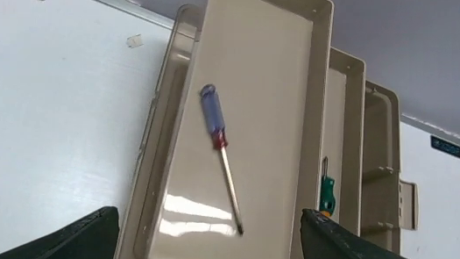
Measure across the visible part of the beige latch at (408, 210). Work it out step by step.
Physical size ≈ 8.5 cm
Edges: (408, 183), (408, 229)
Apparent size = 229 - 183 = 46 px
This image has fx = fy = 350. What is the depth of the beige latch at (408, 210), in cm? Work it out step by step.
Depth = focal length × physical size / apparent size = 350 × 8.5 / 46 = 64.7 cm
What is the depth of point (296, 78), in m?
0.45
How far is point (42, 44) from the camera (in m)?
0.54
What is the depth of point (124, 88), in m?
0.57
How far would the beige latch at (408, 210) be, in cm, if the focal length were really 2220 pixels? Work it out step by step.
Depth = focal length × physical size / apparent size = 2220 × 8.5 / 46 = 410.2 cm
